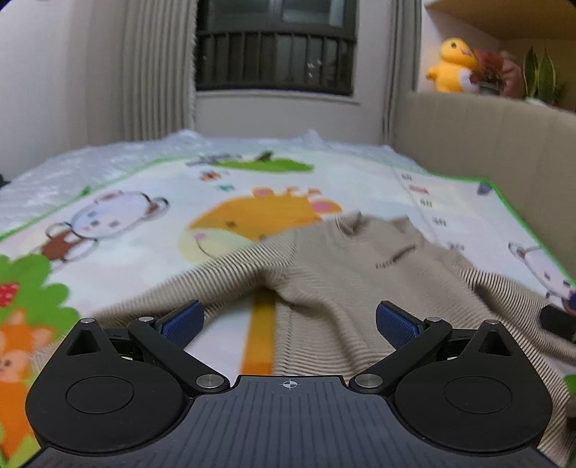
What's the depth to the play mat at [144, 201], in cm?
47.9 cm or so.
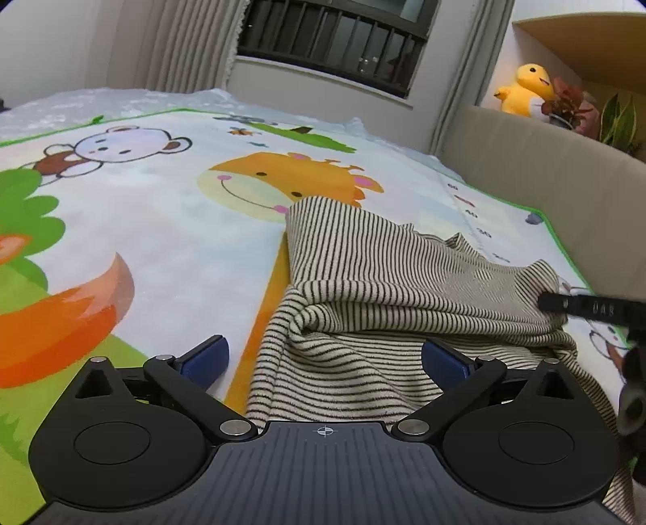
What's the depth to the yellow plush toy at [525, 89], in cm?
93.1 cm or so.
